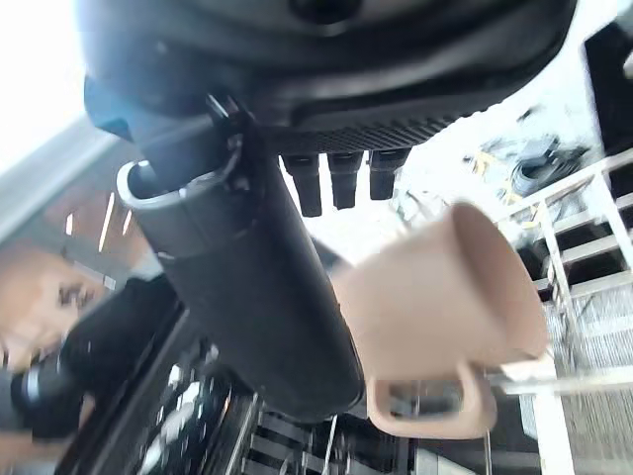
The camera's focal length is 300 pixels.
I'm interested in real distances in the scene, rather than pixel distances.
**I'm wondering how far pixel column 293, row 229 is from pixel column 296, row 375.**
About 1.5 inches

**Where along the depth axis is pixel column 269, row 189, counting from the camera?**
About 2.3 inches

**Compare pixel column 296, row 375 with pixel column 463, row 92: which one is closer to the camera?**
Pixel column 463, row 92

**I need to know: is pixel column 282, row 54 nearer the camera than pixel column 293, row 229 is?**
Yes

**Tell me how far into the scene pixel column 171, row 278 sits, measured from the camera.**
About 2.4 inches

**How much distance separates the camera from pixel column 393, row 90?**
About 1.9 inches

**Please determine how far apart pixel column 282, row 54 and pixel column 463, row 92 are.**
About 1.2 inches

